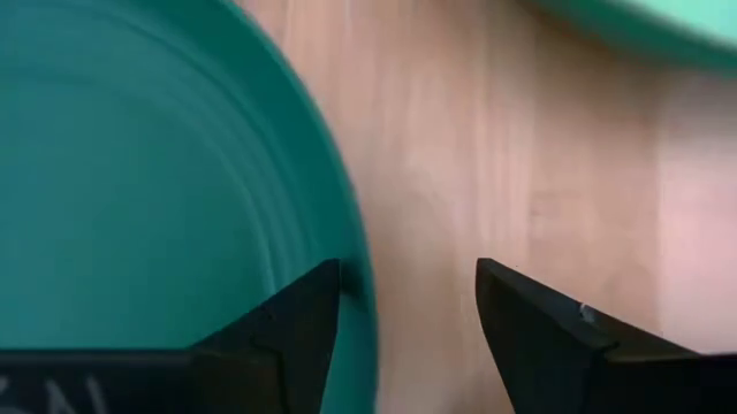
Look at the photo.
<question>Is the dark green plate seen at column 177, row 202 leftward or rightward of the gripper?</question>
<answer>Left.</answer>
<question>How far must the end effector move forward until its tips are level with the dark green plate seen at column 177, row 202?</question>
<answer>2.8 cm.</answer>
